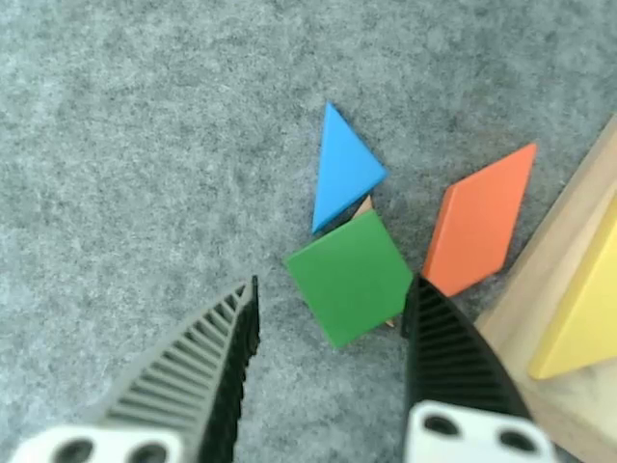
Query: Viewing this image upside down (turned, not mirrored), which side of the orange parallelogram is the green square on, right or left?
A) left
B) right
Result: B)
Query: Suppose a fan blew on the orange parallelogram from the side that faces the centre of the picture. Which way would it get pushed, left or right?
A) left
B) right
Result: B)
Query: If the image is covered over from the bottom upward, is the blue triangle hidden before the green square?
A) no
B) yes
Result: A)
